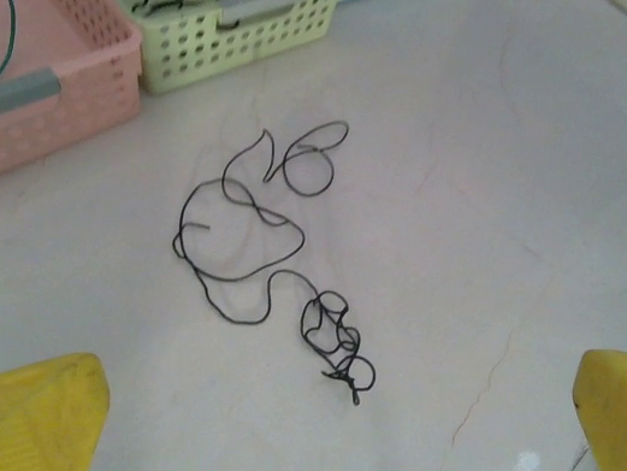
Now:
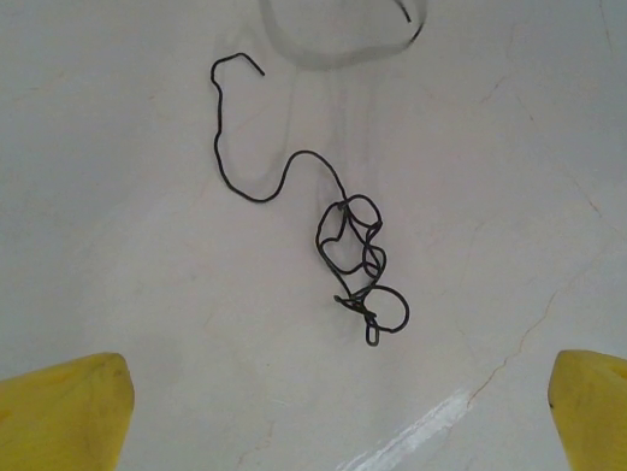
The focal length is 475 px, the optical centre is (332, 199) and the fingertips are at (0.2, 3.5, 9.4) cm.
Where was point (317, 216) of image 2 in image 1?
[299, 315]
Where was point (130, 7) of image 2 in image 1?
[132, 195]
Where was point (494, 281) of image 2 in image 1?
[454, 332]
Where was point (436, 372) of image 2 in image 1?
[419, 417]
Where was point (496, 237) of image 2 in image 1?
[449, 296]
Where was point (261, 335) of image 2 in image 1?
[272, 416]
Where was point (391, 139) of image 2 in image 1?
[347, 241]
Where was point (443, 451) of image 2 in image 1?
out of view
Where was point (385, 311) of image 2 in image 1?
[360, 375]
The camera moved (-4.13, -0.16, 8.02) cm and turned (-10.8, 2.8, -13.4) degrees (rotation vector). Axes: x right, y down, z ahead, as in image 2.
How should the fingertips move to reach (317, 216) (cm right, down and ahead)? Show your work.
Match in image 1: (299, 315)
Lens distortion: small
With the camera's turn undone = (299, 315) rotated by (10.8, -2.8, 13.4) degrees = (262, 211)
Shift in x = 262 − 317 = -55 px
Pixels from centre = 262 − 332 = -70 px
Depth = (focal length × move right − pixels from centre × move ahead) / shift = (475 × (-4.13) − (-70) × 8.02) / (-55) = (-1961.75 − (-561.4)) / (-55) = -1400.35 / (-55) = 25.5 cm
Right of the camera = (x − centre x) × depth / focal length = (317 − 332) × 25.5 / 475 = -0.8 cm
Down from the camera = (y − centre y) × depth / focal length = (216 − 199) × 25.5 / 475 = 0.9 cm
Offset = (right, down, depth) − fingertips = (-0.8, 0.9, 25.5) − (0.2, 3.5, 9.4) = (-1.0, -2.6, 16.1) cm
If I closed now, would that point be between the fingertips? no
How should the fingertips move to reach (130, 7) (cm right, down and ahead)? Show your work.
Match in image 1: (132, 195)
Lens distortion: small
With the camera's turn undone = (132, 195) rotated by (10.8, -2.8, 13.4) degrees = (115, 52)
Shift in y = 52 − 7 = 45 px
Pixels from centre = 52 − 199 = -147 px
Depth = (focal length × move down − pixels from centre × move ahead) / shift = (475 × (-0.16) − (-147) × 8.02) / 45 = (-76 − (-1178.94)) / 45 = 1102.94 / 45 = 24.5 cm
Right of the camera = (x − centre x) × depth / focal length = (130 − 332) × 24.5 / 475 = -10.4 cm
Down from the camera = (y − centre y) × depth / focal length = (7 − 199) × 24.5 / 475 = -9.9 cm
Offset = (right, down, depth) − fingertips = (-10.4, -9.9, 24.5) − (0.2, 3.5, 9.4) = (-10.6, -13.4, 15.1) cm
If I closed now, would that point be between the fingertips? no
